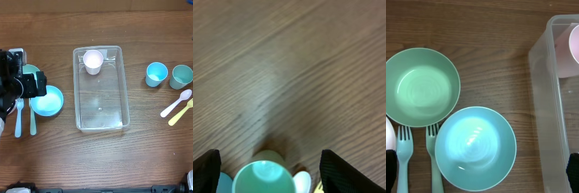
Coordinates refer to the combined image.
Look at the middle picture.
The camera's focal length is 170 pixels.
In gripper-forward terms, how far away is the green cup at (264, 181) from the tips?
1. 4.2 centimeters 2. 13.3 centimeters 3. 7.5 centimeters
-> 2
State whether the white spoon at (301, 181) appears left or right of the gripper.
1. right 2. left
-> 1
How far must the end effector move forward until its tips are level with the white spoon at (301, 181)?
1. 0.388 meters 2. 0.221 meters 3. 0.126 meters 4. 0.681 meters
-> 3
